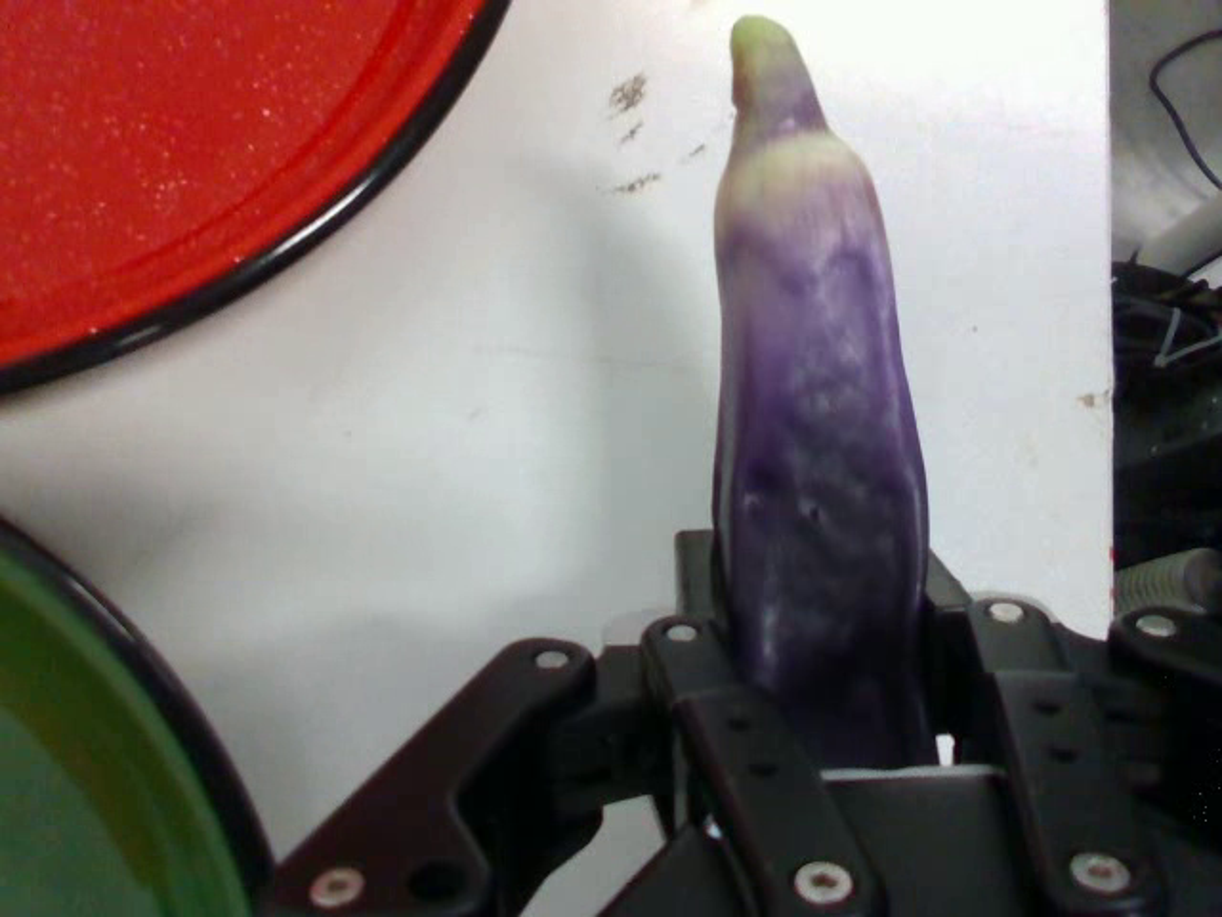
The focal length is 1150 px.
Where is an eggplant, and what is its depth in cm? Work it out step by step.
Position in the image: (816, 478)
Edge pixels: (720, 396), (907, 389)
Span in pixels = sqrt((907 - 720)^2 + (396 - 389)^2) = 187 px
Actual span ≈ 2.6 cm
Distance = focal length * actual span / span in pixels = 1150 * 2.6 / 187 = 16.0 cm
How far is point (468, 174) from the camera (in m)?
0.23
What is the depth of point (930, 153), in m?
0.24
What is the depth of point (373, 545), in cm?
21.4
